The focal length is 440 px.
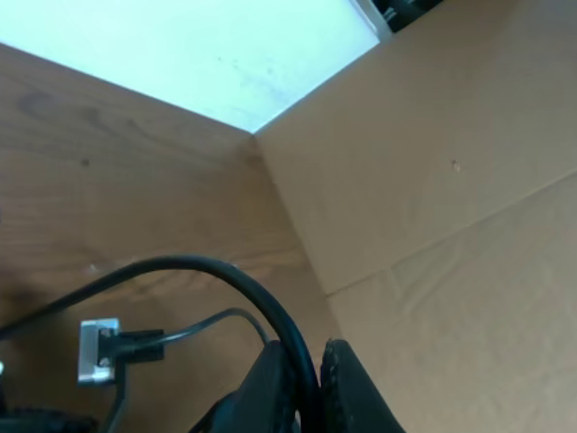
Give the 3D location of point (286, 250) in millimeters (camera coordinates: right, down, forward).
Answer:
(-3, 70, 912)

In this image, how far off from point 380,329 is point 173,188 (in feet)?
1.636

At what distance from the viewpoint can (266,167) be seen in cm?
103.0

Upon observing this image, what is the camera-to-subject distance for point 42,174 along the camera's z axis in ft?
1.681

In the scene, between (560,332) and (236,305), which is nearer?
(236,305)

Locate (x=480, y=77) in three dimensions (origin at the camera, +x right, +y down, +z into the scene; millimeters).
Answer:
(365, -264, 809)

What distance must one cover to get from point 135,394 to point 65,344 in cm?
9.0

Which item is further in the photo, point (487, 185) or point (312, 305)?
point (312, 305)

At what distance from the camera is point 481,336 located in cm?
80.0

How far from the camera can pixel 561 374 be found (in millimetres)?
739

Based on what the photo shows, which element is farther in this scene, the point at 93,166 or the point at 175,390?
the point at 93,166

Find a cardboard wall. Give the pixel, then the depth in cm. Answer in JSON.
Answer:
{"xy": [522, 170], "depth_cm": 77.1}

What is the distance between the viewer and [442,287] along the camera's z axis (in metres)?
0.834

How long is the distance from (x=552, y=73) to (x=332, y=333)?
63.9cm

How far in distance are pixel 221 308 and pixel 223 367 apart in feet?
0.294

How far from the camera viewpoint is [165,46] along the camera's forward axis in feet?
2.258

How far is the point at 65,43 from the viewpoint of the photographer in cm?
60.6

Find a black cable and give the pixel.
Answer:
(213,265)

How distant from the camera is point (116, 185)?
604 mm
